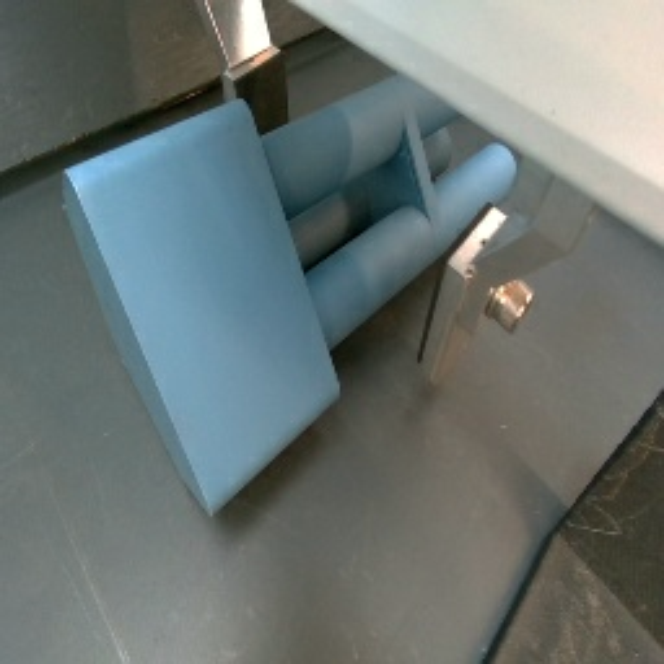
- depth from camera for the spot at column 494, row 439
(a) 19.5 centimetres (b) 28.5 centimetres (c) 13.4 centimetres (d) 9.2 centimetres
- (c)
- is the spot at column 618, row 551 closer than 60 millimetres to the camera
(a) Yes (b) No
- (b)
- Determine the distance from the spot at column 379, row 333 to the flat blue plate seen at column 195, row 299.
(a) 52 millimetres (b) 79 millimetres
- (b)
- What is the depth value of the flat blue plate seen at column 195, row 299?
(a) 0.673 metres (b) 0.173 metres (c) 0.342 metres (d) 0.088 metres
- (d)
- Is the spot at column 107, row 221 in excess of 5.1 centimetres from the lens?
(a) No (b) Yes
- (b)
